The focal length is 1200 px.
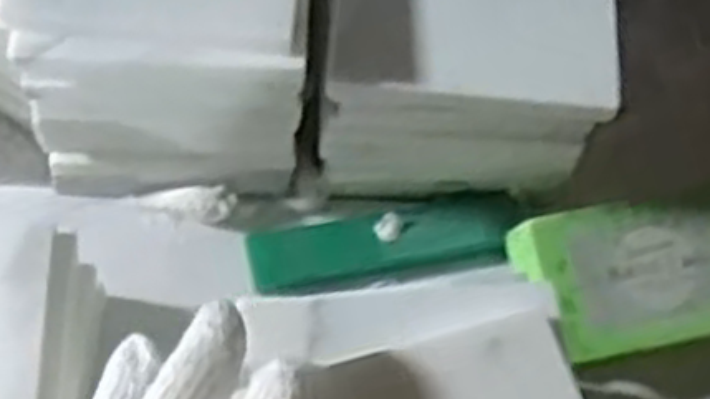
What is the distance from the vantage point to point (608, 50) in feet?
1.408

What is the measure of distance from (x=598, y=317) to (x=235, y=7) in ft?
0.612

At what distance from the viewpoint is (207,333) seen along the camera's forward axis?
322mm

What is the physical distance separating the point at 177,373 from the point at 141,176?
0.631ft

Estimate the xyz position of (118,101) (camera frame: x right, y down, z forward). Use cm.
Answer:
(-8.7, -3.6, 43.4)

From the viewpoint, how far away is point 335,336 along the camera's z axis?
14.46 inches

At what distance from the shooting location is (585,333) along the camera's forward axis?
47.1 centimetres

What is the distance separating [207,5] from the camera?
40.2 centimetres

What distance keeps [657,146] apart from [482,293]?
21.1 centimetres

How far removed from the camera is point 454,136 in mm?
467

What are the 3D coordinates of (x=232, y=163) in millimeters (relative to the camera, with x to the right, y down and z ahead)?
(-50, -15, 479)

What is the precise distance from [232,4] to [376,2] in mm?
56

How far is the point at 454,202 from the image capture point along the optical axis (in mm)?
518

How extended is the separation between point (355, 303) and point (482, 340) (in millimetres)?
40

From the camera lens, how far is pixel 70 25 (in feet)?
1.303

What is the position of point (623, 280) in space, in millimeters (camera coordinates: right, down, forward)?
(103, 32, 481)

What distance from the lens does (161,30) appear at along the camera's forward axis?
40.0 centimetres
